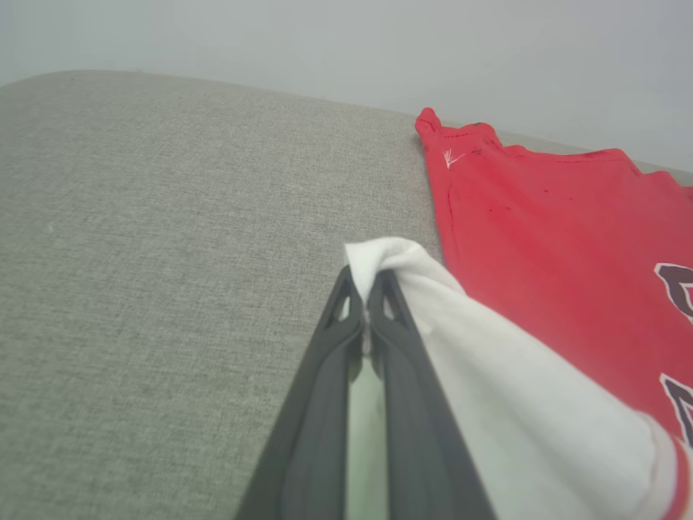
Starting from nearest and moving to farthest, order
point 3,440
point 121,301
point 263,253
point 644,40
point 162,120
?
1. point 3,440
2. point 121,301
3. point 263,253
4. point 162,120
5. point 644,40

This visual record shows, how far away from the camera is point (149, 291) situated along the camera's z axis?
0.164 metres

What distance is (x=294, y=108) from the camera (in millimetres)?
320

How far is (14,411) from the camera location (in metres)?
0.128

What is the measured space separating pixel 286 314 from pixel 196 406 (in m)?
0.049

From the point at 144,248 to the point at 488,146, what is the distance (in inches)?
9.82

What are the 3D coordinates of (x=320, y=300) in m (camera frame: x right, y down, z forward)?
(-0.012, 0.019, 0.169)

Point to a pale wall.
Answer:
(425, 44)

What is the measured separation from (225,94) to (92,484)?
30.9 centimetres

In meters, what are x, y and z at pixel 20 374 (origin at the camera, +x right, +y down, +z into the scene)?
(-0.120, 0.042, 0.136)

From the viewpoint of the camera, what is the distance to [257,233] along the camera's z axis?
195mm

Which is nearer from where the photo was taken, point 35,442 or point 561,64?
point 35,442

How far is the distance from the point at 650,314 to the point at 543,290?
0.210ft

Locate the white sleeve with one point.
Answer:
[496,361]

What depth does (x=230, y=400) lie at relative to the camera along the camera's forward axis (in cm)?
13.6

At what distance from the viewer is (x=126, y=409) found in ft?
0.432

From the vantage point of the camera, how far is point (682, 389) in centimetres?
15.1

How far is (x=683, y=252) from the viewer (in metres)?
0.222

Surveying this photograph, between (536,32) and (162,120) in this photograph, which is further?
(536,32)
